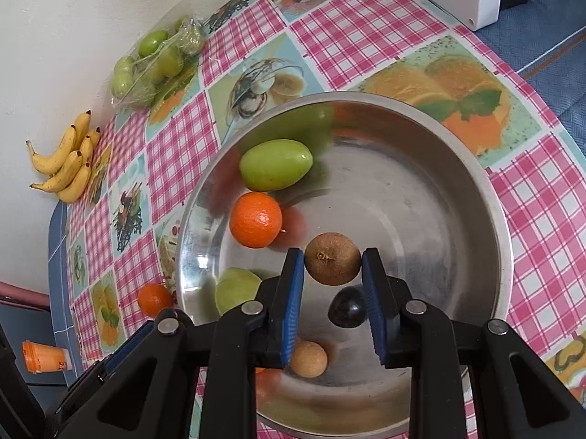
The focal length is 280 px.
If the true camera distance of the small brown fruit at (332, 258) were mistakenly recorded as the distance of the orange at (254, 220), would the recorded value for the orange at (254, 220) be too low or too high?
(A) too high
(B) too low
(B) too low
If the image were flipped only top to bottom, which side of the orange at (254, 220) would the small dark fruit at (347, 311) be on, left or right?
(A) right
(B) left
(A) right
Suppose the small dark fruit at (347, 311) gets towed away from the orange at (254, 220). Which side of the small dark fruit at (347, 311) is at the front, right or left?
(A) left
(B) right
(B) right
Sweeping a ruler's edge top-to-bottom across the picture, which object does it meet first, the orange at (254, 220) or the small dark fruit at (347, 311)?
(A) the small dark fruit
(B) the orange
(B) the orange
